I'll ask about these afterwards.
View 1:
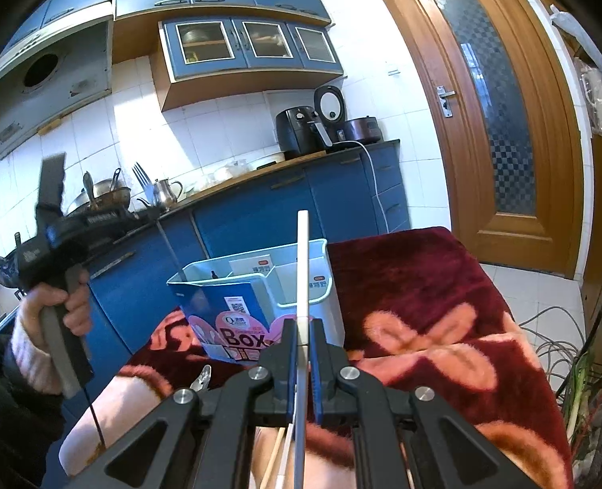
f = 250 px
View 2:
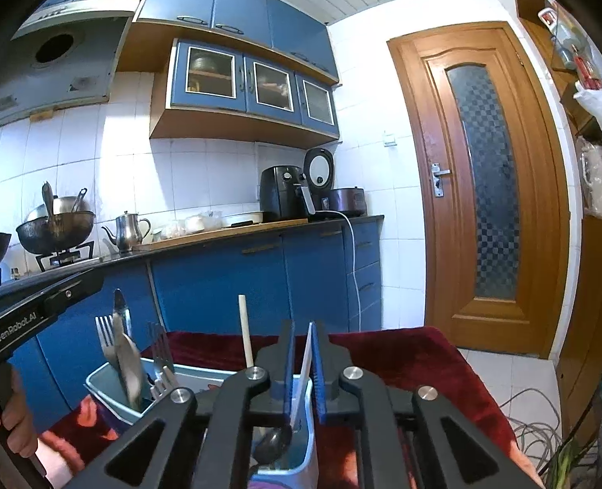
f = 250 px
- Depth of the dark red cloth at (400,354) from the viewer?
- about 32.6 cm
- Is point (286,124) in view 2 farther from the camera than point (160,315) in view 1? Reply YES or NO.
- YES
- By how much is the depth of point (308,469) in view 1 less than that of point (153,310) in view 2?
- 41.3 cm
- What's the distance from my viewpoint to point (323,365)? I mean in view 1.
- about 8.3 cm
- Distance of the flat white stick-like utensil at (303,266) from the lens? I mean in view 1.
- about 13.9 cm
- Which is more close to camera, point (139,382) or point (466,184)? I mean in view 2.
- point (139,382)
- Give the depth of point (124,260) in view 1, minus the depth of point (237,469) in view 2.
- 51.8 cm
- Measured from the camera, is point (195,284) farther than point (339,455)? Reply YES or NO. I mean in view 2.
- YES
